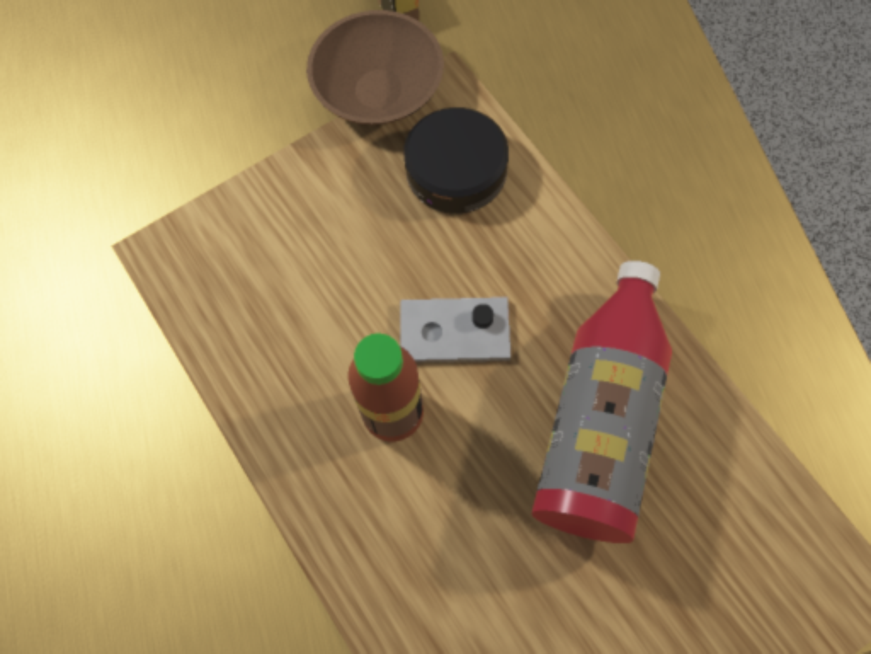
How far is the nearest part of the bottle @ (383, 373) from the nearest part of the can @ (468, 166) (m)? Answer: 0.148
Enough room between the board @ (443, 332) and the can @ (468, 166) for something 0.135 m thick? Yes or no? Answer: No
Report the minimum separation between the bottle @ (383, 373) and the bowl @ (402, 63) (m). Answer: 0.211
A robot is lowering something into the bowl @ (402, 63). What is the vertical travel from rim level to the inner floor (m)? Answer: 0.033
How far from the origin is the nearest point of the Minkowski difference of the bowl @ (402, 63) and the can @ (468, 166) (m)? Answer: 0.008
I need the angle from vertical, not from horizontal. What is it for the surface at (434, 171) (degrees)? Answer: 90
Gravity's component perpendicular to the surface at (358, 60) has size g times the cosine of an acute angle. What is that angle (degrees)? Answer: 36
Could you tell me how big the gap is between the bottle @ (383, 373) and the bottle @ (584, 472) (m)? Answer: 0.095
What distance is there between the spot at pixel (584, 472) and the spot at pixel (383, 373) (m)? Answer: 0.148
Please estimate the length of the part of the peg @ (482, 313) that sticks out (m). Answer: 0.011
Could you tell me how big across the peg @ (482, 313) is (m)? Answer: 0.017
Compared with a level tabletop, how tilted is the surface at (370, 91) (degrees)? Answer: 0
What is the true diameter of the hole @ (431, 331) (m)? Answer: 0.016
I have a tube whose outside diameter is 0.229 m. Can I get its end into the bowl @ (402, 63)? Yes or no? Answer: No
